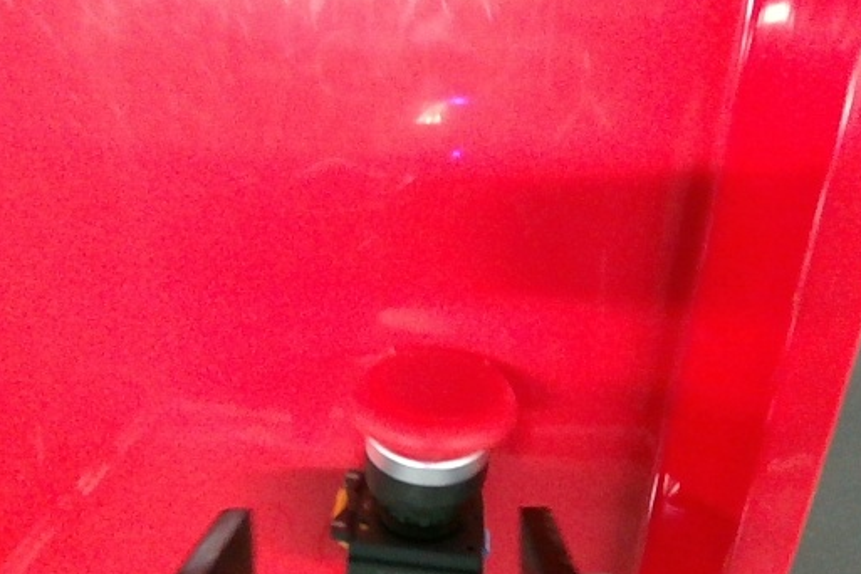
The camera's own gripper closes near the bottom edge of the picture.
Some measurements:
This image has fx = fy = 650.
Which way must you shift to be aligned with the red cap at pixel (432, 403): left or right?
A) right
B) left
A
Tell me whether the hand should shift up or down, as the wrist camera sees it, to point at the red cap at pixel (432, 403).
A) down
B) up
B
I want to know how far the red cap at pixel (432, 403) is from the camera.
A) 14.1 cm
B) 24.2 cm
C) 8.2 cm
A
